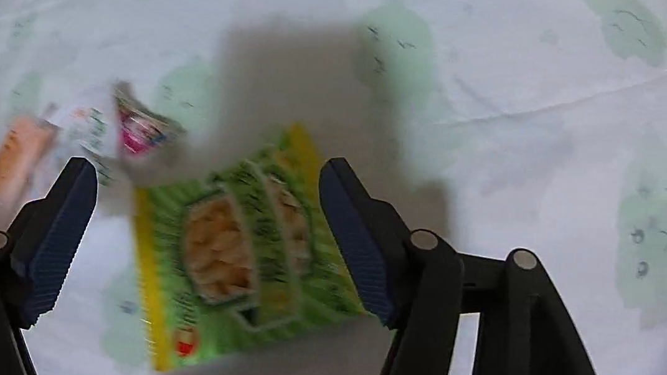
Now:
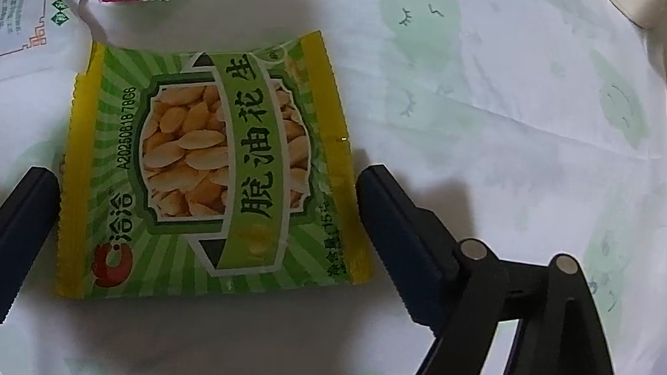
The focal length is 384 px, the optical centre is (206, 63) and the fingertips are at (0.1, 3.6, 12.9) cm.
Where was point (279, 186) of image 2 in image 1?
[286, 258]
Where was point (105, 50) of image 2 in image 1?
[146, 191]
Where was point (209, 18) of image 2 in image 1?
[217, 136]
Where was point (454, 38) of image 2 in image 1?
[431, 66]
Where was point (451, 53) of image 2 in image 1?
[430, 82]
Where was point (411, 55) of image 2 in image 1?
[391, 102]
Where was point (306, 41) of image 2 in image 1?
[292, 131]
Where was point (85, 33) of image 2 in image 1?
[127, 184]
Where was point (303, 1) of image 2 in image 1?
[288, 91]
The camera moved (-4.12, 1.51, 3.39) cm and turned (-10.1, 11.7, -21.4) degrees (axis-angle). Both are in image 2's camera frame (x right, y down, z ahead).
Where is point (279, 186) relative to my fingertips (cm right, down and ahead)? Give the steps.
Match in image 1: (286, 258)
Lens distortion: noticeable, but triangulation still works here
Without the rotation = (286, 258) rotated by (10.1, -11.7, 21.4) degrees = (147, 180)
Disparity in x = 147 - 279 = -132 px
Pixels from centre = 147 - 206 = -59 px
Depth = (focal length * move right - pixels from centre * move ahead) / disparity = (384 * (-4.12) - (-59) * 3.39) / (-132) = (-1582.08 - (-200.01)) / (-132) = -1382.07 / (-132) = 10.5 cm
Right of the camera ~ 2.1 cm
Down from the camera ~ 3.5 cm
Offset = (right, down, depth) - fingertips = (2.1, 3.5, 10.5) - (0.1, 3.6, 12.9) = (2.0, -0.1, -2.4) cm
Between the fingers? yes
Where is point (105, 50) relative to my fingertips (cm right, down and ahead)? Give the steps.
Match in image 1: (146, 191)
Lens distortion: small
Without the rotation = (146, 191) rotated by (10.1, -11.7, 21.4) degrees = (35, 80)
Disparity in x = 35 - 105 = -70 px
Pixels from centre = 35 - 206 = -171 px
Depth = (focal length * move right - pixels from centre * move ahead) / disparity = (384 * (-4.12) - (-171) * 3.39) / (-70) = (-1582.08 - (-579.69)) / (-70) = -1002.39 / (-70) = 14.3 cm
Right of the camera = (x - centre x) * depth / focal length = (105 - 206) * 14.3 / 384 = -3.8 cm
Down from the camera = (y - centre y) * depth / focal length = (50 - 63) * 14.3 / 384 = -0.5 cm
Offset = (right, down, depth) - fingertips = (-3.8, -0.5, 14.3) - (0.1, 3.6, 12.9) = (-3.9, -4.1, 1.4) cm
Between the fingers? no
